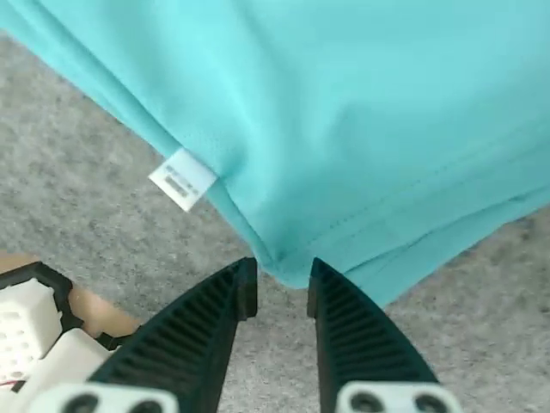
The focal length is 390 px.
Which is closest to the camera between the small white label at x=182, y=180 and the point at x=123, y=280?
Comparing the small white label at x=182, y=180 with the point at x=123, y=280, the nearer to the camera is the small white label at x=182, y=180.
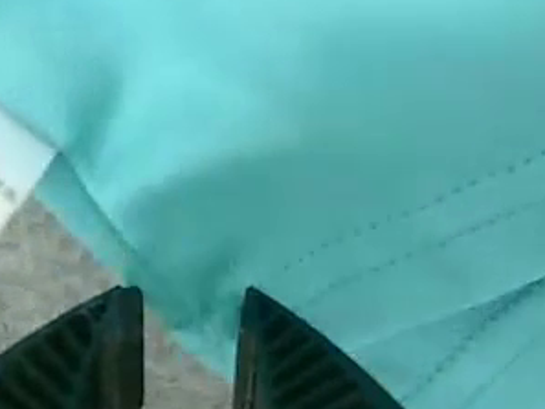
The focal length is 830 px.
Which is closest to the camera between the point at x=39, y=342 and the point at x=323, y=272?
Comparing the point at x=39, y=342 with the point at x=323, y=272, the nearer to the camera is the point at x=39, y=342.
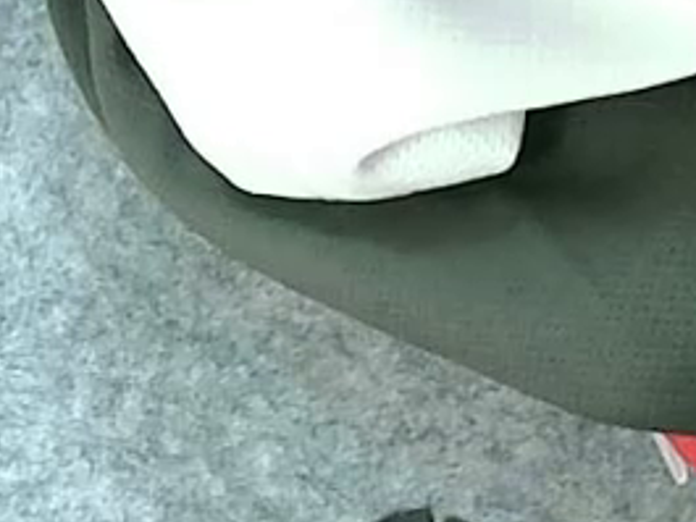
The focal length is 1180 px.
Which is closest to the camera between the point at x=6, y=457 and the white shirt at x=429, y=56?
Comparing the point at x=6, y=457 with the white shirt at x=429, y=56, the nearer to the camera is the white shirt at x=429, y=56.
